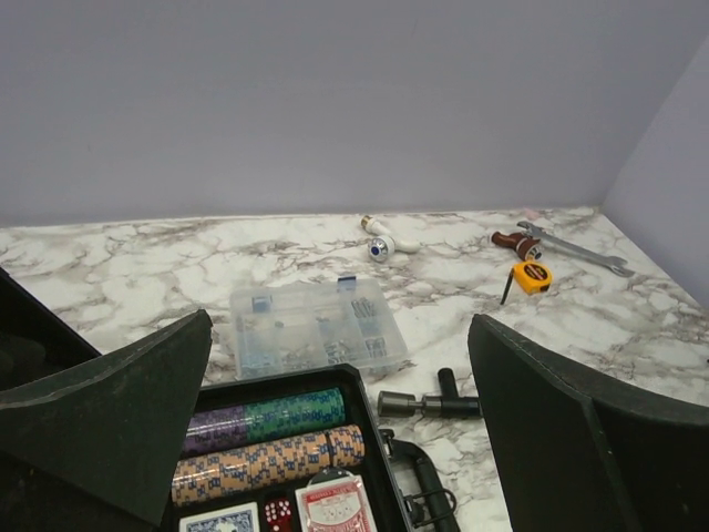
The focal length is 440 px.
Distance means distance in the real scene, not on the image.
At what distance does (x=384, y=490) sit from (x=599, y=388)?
369 millimetres

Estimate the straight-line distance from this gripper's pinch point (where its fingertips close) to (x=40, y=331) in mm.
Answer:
296

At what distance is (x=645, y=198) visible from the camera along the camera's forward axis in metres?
0.85

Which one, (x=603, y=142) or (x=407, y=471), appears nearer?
(x=407, y=471)

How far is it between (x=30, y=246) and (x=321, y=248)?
1.392ft

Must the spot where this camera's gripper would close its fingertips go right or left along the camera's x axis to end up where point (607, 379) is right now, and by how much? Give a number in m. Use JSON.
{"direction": "right", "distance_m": 0.058}

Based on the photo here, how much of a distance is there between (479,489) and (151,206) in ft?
2.01

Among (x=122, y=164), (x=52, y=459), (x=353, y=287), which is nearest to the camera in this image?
(x=52, y=459)

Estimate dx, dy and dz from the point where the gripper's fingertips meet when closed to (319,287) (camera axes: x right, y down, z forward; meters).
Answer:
(-0.045, 0.003, 0.443)

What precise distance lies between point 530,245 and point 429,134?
257 mm

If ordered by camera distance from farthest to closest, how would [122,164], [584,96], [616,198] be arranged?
[616,198] → [584,96] → [122,164]

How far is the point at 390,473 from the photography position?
404mm

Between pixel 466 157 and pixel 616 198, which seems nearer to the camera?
pixel 466 157

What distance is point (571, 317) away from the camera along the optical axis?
67.5 cm

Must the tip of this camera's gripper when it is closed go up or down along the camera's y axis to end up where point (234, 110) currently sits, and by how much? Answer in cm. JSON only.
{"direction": "up", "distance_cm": 24.9}

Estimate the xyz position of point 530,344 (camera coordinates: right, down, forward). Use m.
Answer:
(0.045, 0.019, 0.112)

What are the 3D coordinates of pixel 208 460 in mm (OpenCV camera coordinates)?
(-136, 173, 395)

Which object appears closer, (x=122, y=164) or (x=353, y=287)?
(x=353, y=287)

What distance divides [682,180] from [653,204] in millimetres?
70

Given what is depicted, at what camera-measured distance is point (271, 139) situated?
0.66 meters

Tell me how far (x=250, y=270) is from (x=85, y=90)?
0.32 meters

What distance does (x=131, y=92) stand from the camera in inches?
22.41

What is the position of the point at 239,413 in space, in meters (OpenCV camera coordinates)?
(-0.118, 0.142, 0.432)

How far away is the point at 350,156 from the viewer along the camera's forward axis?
716 millimetres

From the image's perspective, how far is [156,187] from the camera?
26.32 inches

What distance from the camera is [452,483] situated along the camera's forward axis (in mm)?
457

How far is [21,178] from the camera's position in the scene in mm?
609
